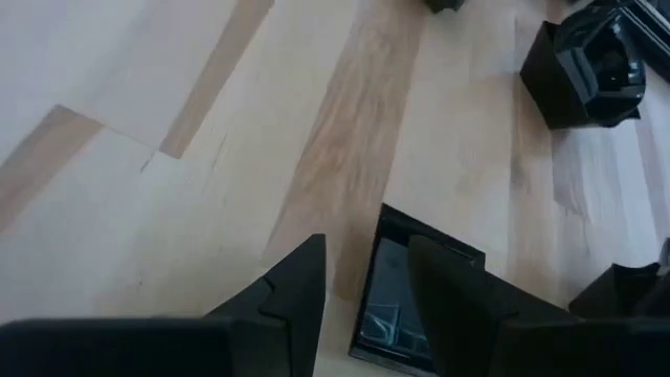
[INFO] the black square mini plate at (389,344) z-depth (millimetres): 141
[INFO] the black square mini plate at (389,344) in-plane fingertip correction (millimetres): right: 12, down: 54
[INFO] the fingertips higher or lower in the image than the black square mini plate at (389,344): higher
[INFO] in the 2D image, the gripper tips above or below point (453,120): below
